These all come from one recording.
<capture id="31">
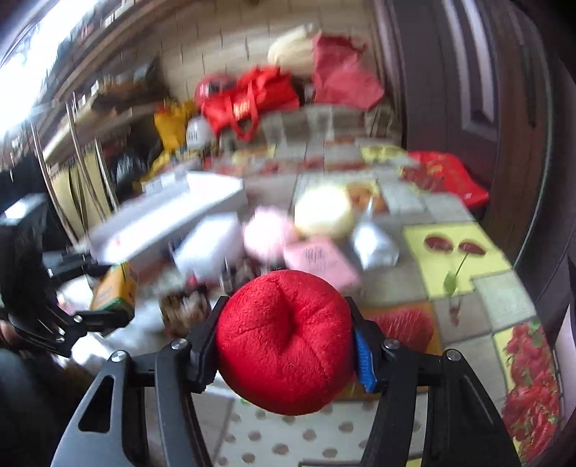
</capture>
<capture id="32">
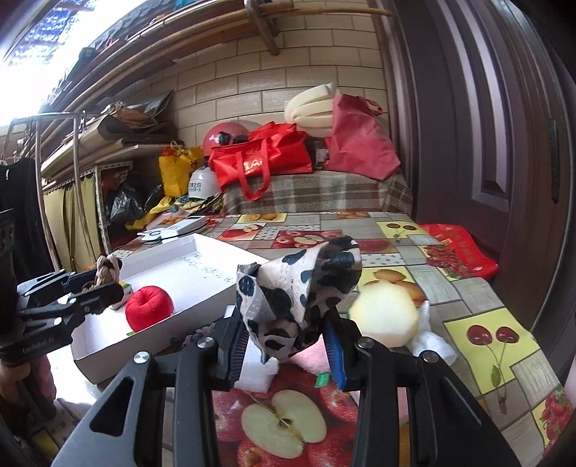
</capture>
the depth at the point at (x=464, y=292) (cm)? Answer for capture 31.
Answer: 15.4 centimeters from the camera.
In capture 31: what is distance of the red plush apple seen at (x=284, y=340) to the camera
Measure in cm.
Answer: 7.8 centimeters or so.
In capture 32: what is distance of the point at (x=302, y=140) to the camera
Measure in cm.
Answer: About 81.4 centimeters.
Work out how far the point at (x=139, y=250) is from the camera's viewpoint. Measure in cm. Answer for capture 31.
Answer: Somewhere near 25.2 centimeters.
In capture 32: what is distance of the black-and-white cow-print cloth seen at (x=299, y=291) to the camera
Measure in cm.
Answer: I'd estimate 8.4 centimeters.
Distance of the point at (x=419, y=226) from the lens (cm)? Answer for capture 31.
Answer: I'd estimate 25.0 centimeters.
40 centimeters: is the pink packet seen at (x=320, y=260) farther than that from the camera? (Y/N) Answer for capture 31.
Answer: N.
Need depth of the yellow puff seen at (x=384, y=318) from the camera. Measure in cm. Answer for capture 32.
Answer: Estimated at 17.2 centimeters.
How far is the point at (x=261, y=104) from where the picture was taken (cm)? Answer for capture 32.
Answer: Somewhere near 101.3 centimeters.
